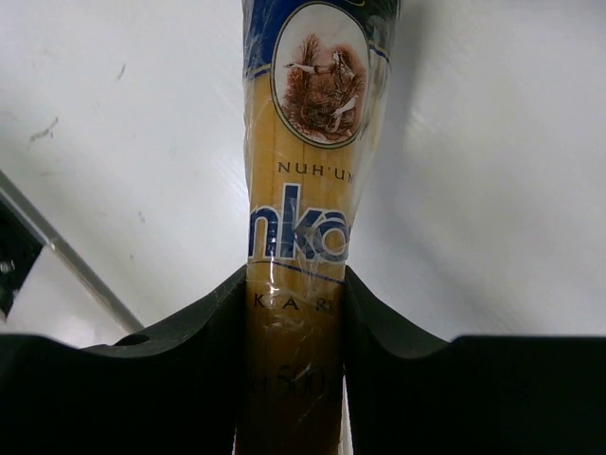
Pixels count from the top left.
depth at the surface at <472, 157> (cm)	24.0
true distance the surface at <272, 232> to the surface at <404, 189> (cm)	16.0
how much farther the surface at <96, 84> is than the surface at <540, 217> (cm)	7.4
the surface at <272, 232>-the surface at <404, 189> closer to camera	surface at <272, 232>
the surface at <388, 250> range from camera (cm)	26.7
distance from camera to the surface at <571, 97> (cm)	21.9
